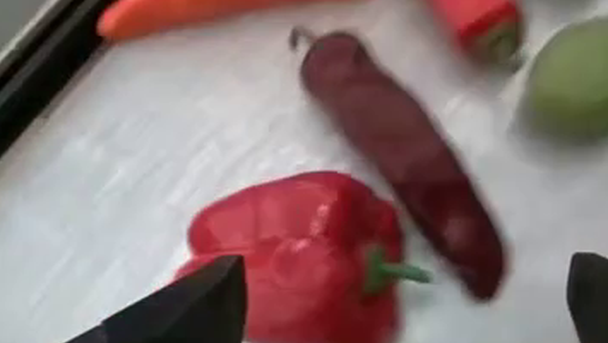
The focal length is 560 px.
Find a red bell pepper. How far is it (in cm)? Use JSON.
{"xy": [302, 270], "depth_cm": 18.0}
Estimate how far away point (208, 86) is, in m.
0.274
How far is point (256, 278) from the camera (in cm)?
18.4
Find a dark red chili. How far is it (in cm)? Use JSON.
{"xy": [406, 168], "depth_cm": 21.4}
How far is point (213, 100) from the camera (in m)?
0.271
